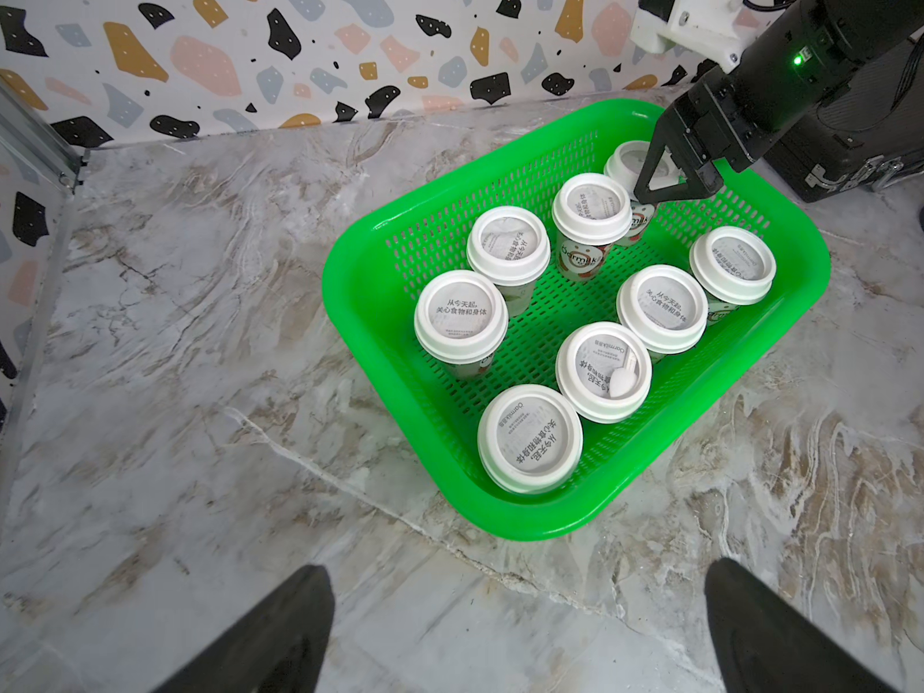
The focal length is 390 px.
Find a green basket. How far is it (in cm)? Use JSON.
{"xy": [528, 525], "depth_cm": 22.1}
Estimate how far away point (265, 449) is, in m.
0.322
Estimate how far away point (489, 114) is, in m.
0.523
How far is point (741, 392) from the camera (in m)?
0.374
